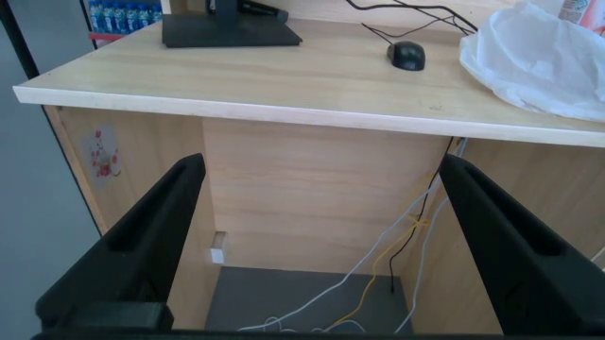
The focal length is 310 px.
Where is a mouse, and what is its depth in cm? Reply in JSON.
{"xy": [407, 57], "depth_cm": 45.7}
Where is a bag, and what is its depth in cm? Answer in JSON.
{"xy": [539, 57], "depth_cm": 34.7}
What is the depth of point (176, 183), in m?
0.11
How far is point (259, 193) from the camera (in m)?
0.98
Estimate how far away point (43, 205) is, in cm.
132.7
